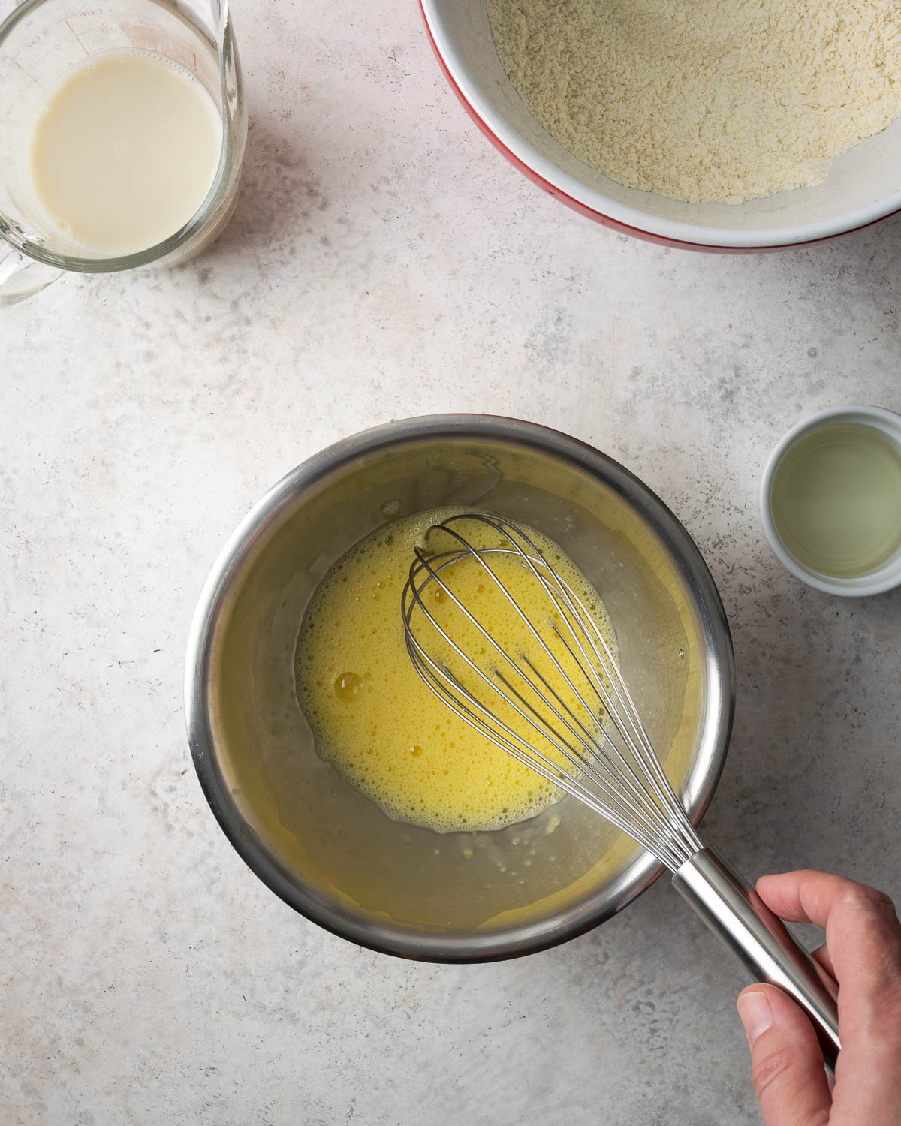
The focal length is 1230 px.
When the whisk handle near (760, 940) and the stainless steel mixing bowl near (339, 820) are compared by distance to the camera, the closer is the whisk handle.
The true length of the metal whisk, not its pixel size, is 269 mm.
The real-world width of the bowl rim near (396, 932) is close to 198 mm.
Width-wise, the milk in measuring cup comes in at 89 mm.
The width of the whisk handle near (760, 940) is 19 mm.
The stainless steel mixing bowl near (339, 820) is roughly 206 mm across.
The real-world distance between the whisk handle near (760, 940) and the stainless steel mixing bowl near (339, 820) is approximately 173 mm.
